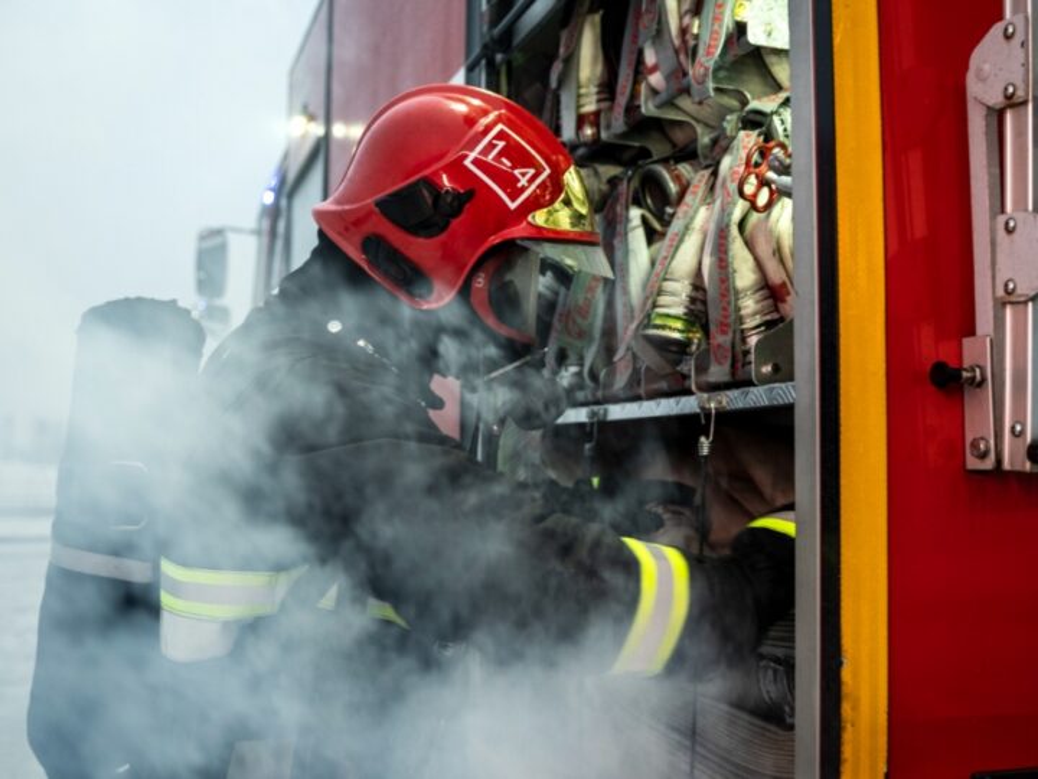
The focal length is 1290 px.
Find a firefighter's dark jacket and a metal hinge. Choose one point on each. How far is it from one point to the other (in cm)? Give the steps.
Firefighter's dark jacket: at (418, 491), depth ≈ 124.0 cm
Metal hinge: at (1002, 251), depth ≈ 111.6 cm
Offset in the image plane ≈ 55.8 cm
Depth offset = 124.0 − 111.6 = 12.4 cm
Distance = √(offset in the image plane² + depth offset²) = √(55.8² + 12.4²) = 57.2 cm
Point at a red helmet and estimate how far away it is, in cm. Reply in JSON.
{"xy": [454, 194], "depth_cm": 152.1}
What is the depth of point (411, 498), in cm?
124.1
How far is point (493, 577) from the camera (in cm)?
123.1
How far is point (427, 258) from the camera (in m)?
1.533
